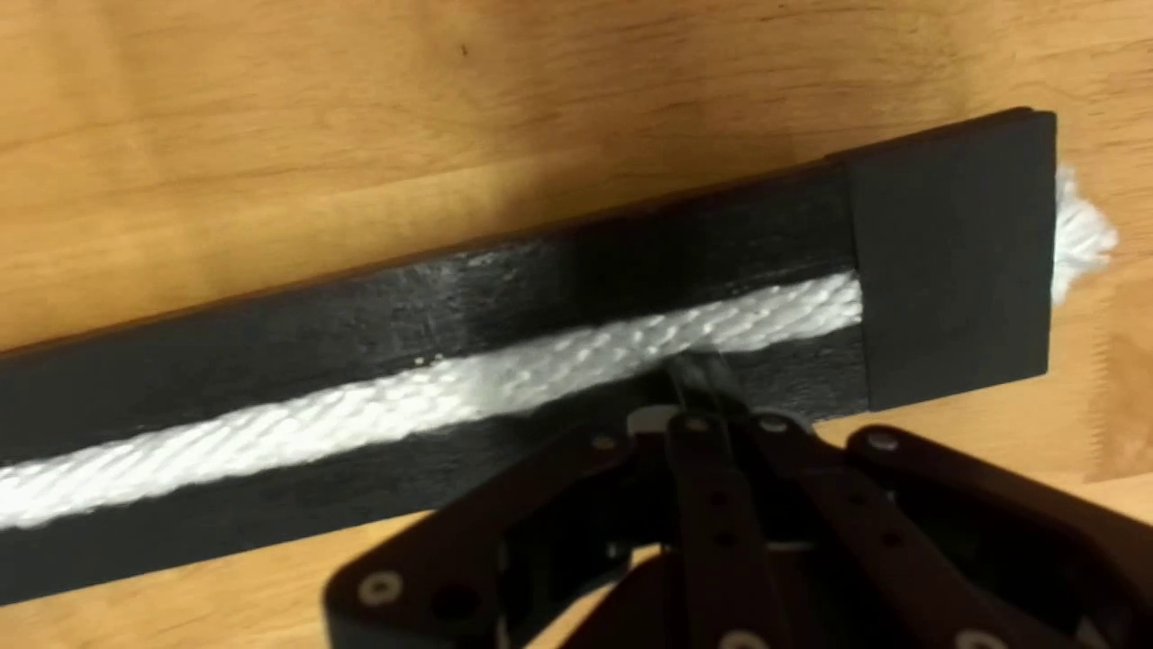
> Mirror this picture across its vertical midline: is the frayed white tuft located at <1080, 235> now right or left of centre?
A. right
B. left
B. left
> Bucketing x into two bins where bin 0 is the left half, which does the frayed white tuft located at <1080, 235> fall in, column 1 or column 0?
A. column 1
B. column 0
A. column 1
